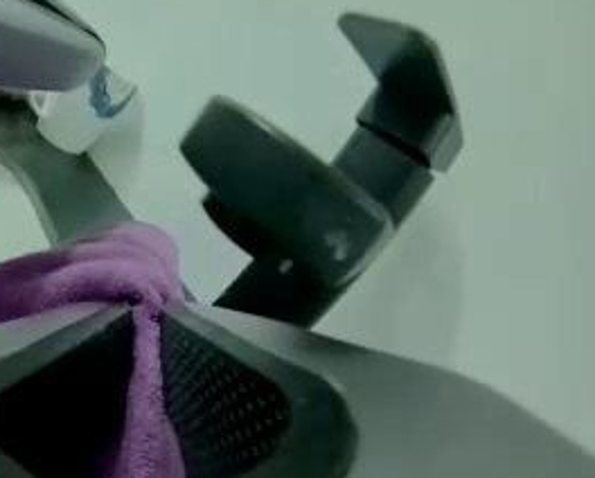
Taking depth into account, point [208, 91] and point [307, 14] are 10.6 cm apart.
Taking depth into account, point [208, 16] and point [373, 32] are 23.5 cm apart.
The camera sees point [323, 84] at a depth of 24.0 cm.
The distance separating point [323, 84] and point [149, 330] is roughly 20.3 cm.
